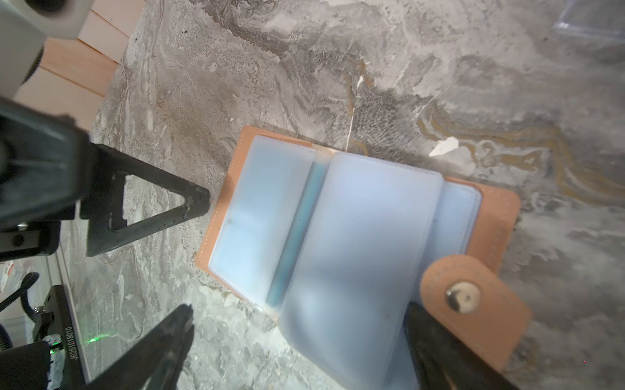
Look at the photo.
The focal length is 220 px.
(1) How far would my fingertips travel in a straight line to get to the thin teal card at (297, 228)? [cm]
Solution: about 4.3 cm
